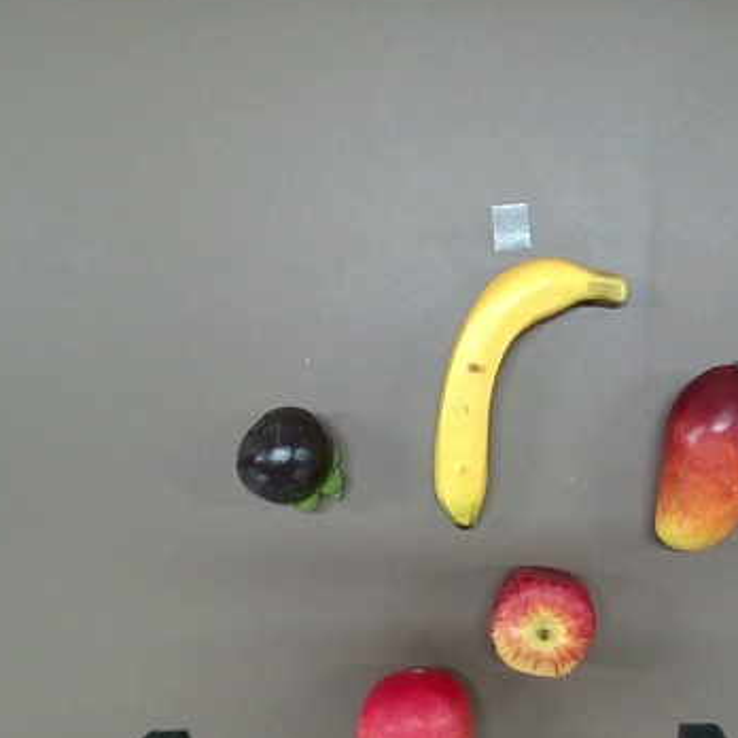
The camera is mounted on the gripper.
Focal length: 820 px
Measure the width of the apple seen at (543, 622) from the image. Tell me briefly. My estimate is 0.062 metres.
